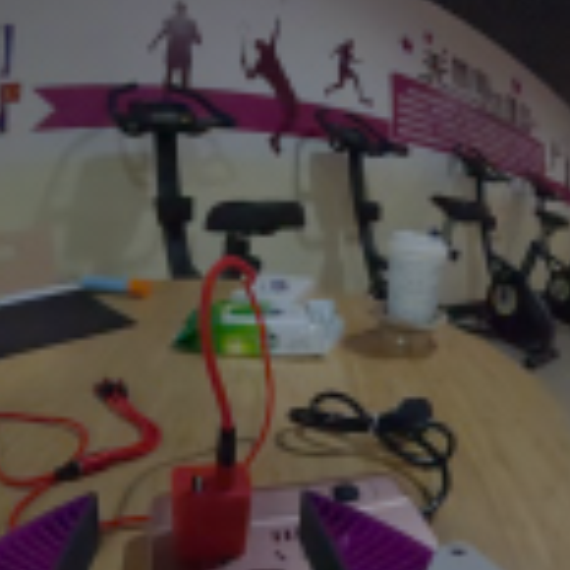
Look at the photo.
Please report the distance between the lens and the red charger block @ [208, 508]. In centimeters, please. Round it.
17 cm
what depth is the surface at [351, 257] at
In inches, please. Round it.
109 in
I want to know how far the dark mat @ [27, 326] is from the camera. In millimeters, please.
541 mm
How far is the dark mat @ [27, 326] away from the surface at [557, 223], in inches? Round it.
121 in
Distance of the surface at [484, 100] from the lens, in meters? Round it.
3.27 m
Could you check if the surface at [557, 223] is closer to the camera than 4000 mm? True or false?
True
